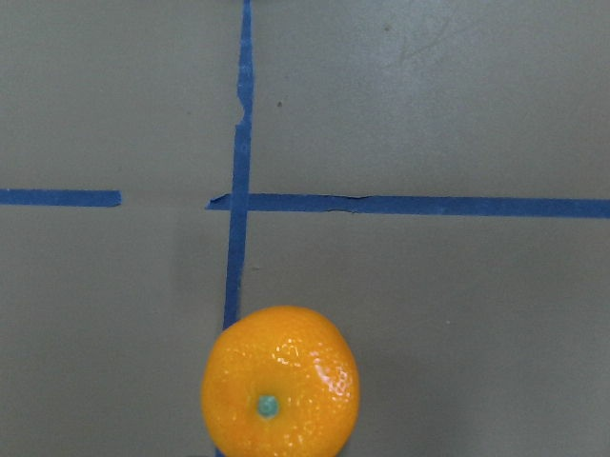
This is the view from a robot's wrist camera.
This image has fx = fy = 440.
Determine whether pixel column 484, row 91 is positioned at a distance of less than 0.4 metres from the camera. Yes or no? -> yes
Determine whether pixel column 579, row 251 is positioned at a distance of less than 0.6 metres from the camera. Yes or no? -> yes
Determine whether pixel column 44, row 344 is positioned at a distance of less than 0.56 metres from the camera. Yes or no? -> yes
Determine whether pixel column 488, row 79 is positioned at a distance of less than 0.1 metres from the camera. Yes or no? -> no
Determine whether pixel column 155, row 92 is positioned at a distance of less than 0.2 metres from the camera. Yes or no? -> no
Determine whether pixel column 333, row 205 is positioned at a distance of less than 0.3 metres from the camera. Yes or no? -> yes
